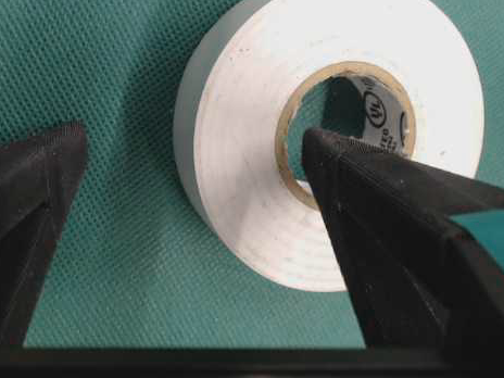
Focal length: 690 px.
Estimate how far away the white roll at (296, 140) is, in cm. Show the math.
Actual span ~ 7.3 cm
Edges: (205, 221), (442, 12)
Span in the image = sqrt((442 - 205)**2 + (221 - 12)**2) = 316 px
Distance = focal length * actual span / span in the image = 690 * 7.3 / 316 = 15.9 cm
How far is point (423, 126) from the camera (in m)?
0.164
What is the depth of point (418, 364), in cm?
8.2
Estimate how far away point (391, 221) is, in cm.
10.5
